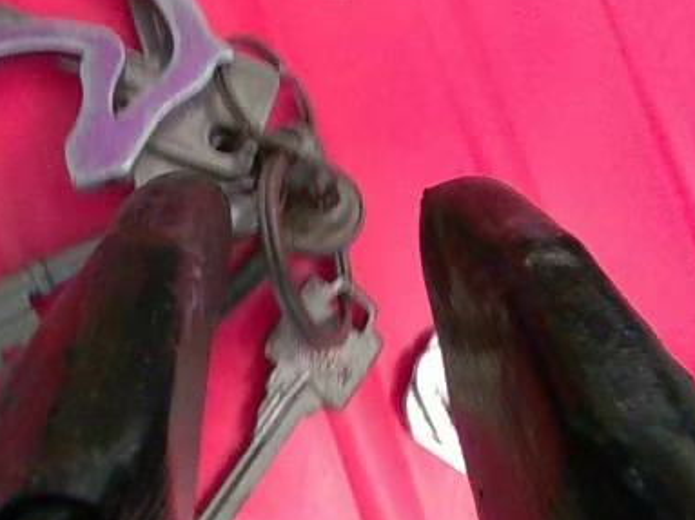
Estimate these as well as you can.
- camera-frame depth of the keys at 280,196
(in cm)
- Roughly 12.4 cm.
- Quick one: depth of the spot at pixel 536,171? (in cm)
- Roughly 16.4 cm.
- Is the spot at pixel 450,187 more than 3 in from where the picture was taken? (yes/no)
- Yes.
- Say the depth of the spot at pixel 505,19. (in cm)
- Roughly 16.5 cm.
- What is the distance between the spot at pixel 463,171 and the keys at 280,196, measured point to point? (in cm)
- Roughly 4.8 cm.
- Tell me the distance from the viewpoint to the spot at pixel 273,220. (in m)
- Roughly 0.120 m.
